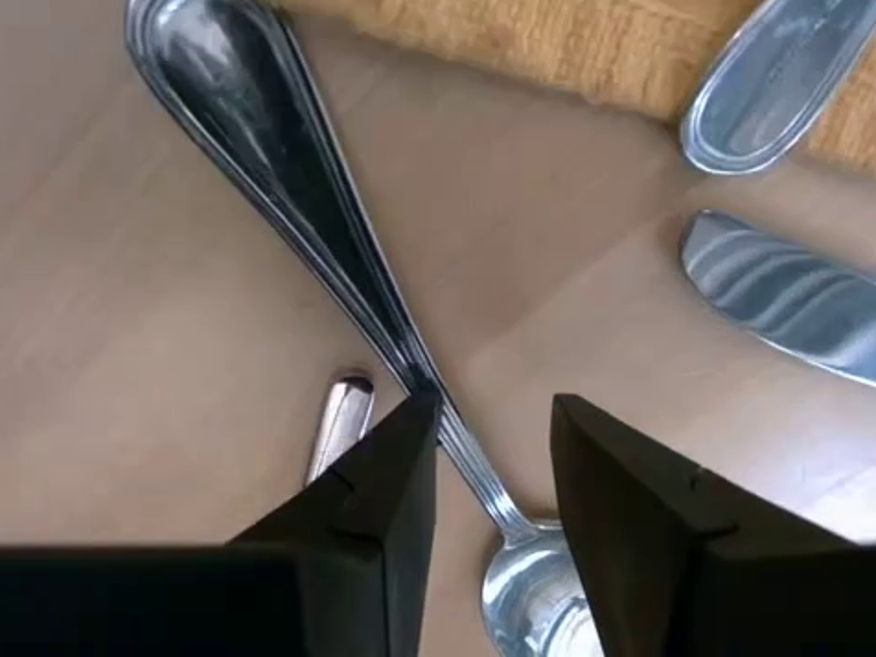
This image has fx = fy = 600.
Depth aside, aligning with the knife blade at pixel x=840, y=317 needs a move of 68 mm to the right and 17 mm up.
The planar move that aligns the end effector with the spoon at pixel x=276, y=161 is 33 mm to the left and 47 mm up.
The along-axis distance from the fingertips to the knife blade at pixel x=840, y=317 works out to 11 mm.
